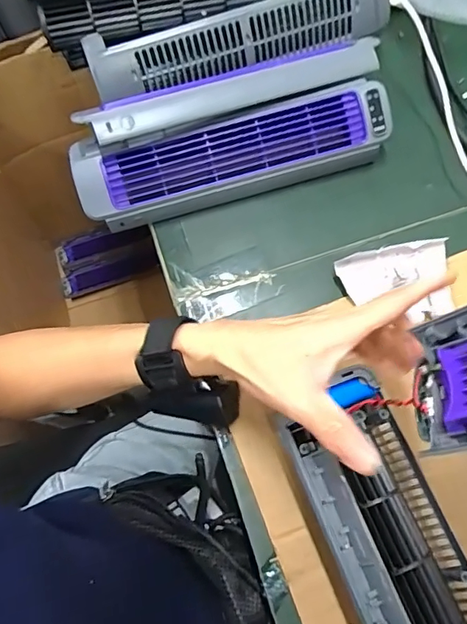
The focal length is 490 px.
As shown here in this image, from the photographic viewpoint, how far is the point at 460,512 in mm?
388

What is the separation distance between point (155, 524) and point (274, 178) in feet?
1.10

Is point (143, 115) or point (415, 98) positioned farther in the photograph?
point (415, 98)

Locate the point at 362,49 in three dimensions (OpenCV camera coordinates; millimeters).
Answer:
(120, -244, 457)

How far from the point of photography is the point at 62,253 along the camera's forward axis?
1.16 meters

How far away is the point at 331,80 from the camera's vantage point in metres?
0.45

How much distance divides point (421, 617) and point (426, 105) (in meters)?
0.44

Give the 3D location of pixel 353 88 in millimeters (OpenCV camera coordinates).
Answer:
(112, -208, 457)

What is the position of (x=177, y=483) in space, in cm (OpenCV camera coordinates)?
(-5.6, 17.1, 49.1)

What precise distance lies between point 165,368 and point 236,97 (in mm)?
261

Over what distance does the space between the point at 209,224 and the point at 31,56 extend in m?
0.53

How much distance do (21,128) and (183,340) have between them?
2.467ft

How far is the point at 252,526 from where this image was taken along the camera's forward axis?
39.0 cm

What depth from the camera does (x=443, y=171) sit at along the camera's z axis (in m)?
0.48

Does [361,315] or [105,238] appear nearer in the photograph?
[361,315]

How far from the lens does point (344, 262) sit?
439mm

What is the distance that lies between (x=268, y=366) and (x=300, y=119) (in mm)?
261

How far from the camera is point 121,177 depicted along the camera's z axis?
0.45m

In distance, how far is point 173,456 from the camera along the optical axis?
580 mm

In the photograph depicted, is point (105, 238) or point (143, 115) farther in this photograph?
point (105, 238)

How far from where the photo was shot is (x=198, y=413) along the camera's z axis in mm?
372

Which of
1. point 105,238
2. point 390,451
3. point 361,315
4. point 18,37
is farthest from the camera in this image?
point 105,238

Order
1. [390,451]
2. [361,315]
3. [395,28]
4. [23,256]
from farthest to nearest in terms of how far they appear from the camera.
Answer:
[23,256], [395,28], [390,451], [361,315]
